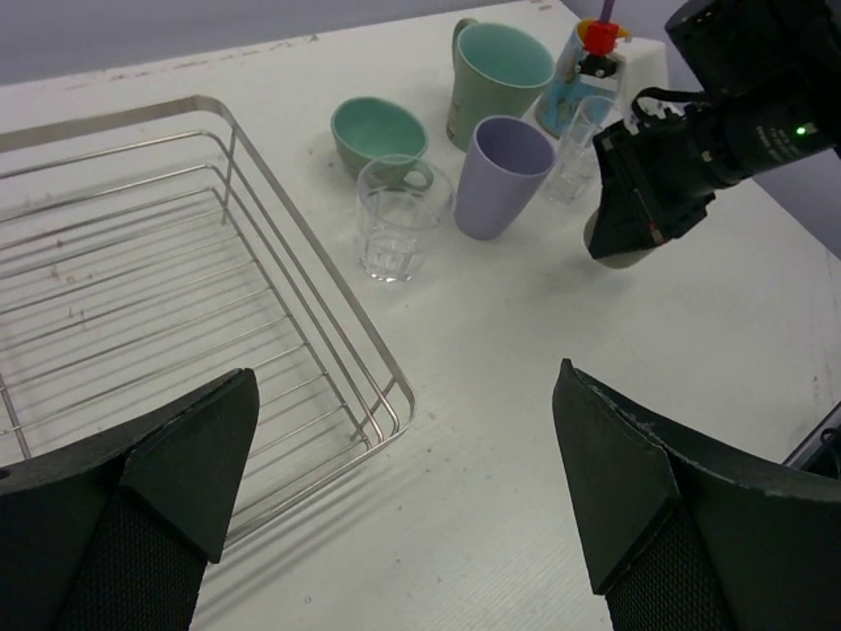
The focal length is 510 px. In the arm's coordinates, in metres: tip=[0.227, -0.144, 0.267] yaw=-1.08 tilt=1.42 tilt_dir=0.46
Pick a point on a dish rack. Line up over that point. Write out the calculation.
Dish rack: at (162, 266)
Spot straight below the gripper: (335, 550)
Gap right in the image: about -0.168 m
Gap up in the image: about 0.216 m
Image right, in the arm's axes = (cos(yaw), sin(yaw)) = (cos(-1.08), sin(-1.08)) = (0.471, -0.882)
Image up, in the arm's axes = (-sin(yaw), cos(yaw)) = (0.882, 0.471)
Move = gap right * image right + gap up * image up = -0.168 * (0.471, -0.882) + 0.216 * (0.882, 0.471) = (0.111, 0.250) m
Goal = tip + move = (0.227, -0.144) + (0.111, 0.250) = (0.338, 0.106) m
Distance to move = sqrt(0.111^2 + 0.250^2) = 0.274 m
Lined up before the move (within 0.02 m)? 0.274 >= 0.02, so no
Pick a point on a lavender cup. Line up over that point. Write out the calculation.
Lavender cup: at (501, 147)
Spot straight below the gripper: (335, 550)
Gap right in the image: about 0.119 m
Gap up in the image: about 0.347 m
Image right, in the arm's axes = (cos(yaw), sin(yaw)) = (cos(-1.08), sin(-1.08)) = (0.471, -0.882)
Image up, in the arm's axes = (-sin(yaw), cos(yaw)) = (0.882, 0.471)
Move = gap right * image right + gap up * image up = 0.119 * (0.471, -0.882) + 0.347 * (0.882, 0.471) = (0.362, 0.058) m
Goal = tip + move = (0.227, -0.144) + (0.362, 0.058) = (0.589, -0.086) m
Distance to move = sqrt(0.362^2 + 0.058^2) = 0.367 m
Lined up before the move (within 0.02 m)? 0.367 >= 0.02, so no
